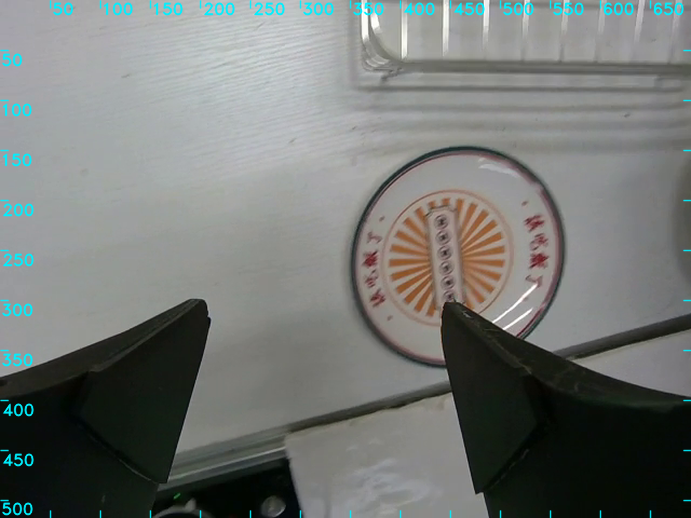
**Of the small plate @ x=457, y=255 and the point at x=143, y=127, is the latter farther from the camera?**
no

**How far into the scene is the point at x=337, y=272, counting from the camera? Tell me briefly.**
Around 34.4 centimeters.

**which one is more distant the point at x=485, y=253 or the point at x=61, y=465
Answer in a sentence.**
The point at x=485, y=253, it's more distant.

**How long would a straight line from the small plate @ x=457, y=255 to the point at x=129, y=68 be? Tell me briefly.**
Roughly 28.6 centimeters in a straight line.

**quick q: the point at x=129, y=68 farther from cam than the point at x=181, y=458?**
no

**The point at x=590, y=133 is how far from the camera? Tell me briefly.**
Around 35.0 centimeters.

